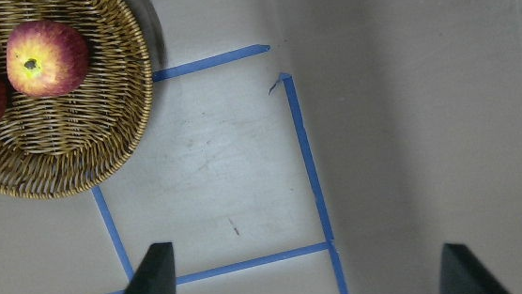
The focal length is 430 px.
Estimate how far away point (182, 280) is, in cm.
51.1
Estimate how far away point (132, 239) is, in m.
0.499
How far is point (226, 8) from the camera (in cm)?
43.3
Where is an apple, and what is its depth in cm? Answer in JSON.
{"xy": [46, 53], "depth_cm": 37.9}
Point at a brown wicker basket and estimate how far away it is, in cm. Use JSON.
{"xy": [54, 147], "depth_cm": 46.6}
